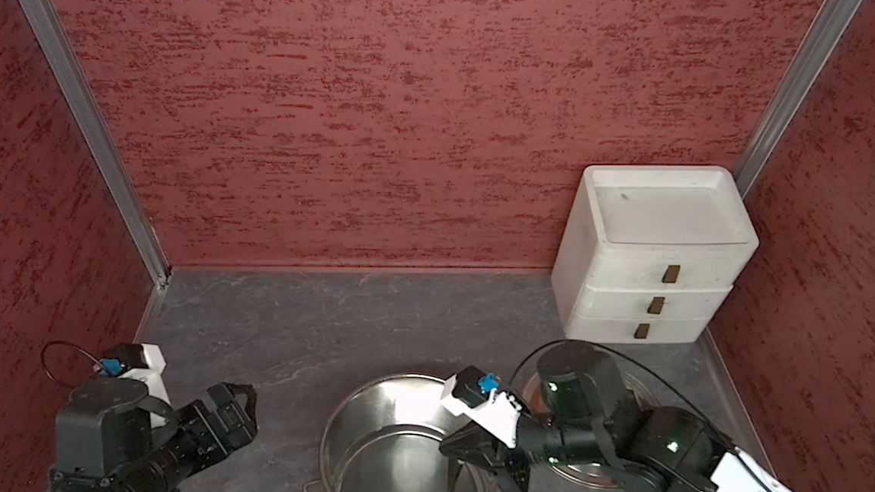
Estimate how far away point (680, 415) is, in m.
0.502
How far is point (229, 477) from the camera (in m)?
0.931
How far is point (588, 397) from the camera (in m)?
0.505
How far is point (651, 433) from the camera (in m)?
0.497
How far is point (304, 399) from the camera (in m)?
1.026
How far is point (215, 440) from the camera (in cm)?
53.6
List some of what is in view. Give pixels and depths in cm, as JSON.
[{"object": "white three-drawer box", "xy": [633, 278], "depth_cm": 98.9}]
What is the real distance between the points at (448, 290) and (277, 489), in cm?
55.6
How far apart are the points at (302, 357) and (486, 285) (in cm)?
43.0
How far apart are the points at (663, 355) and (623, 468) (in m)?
0.702
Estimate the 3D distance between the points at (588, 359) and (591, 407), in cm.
4.5
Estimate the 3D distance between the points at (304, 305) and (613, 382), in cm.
78.6
